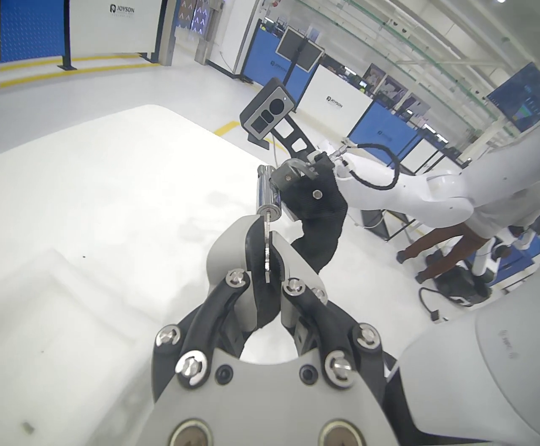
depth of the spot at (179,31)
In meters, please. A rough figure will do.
3.06 m
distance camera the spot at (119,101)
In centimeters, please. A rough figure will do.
189 cm
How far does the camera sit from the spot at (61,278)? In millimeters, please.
192 mm
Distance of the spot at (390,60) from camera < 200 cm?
no
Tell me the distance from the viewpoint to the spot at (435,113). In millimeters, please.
3910 mm
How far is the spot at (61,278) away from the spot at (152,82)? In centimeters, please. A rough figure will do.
316 cm
